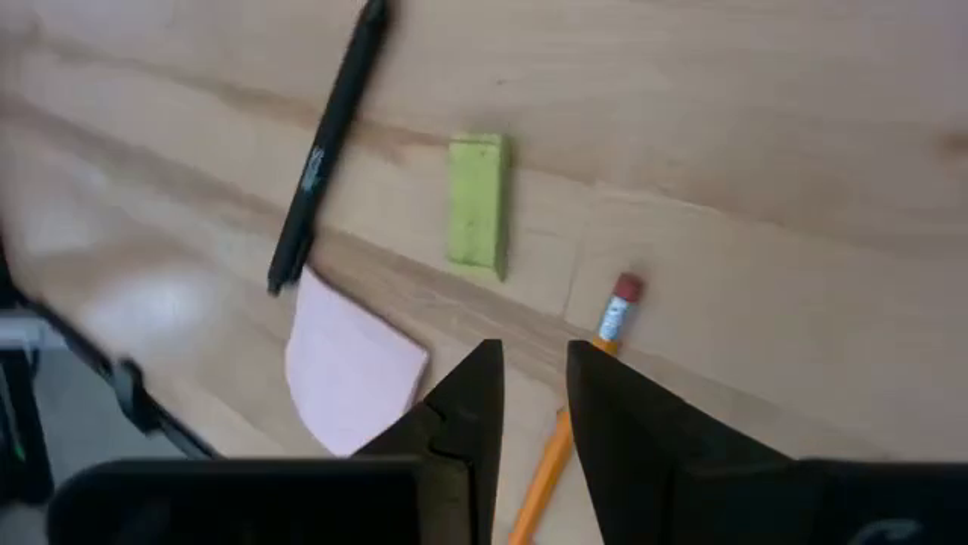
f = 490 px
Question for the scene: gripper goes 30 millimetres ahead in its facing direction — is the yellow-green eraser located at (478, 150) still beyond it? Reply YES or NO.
YES

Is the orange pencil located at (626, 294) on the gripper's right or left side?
Should be right.

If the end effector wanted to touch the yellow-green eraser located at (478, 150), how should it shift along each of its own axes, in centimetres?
Shift 1.3 centimetres left, 3.7 centimetres up and 6.7 centimetres forward.

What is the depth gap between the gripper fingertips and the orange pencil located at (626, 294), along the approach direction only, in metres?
Estimated 0.039 metres.

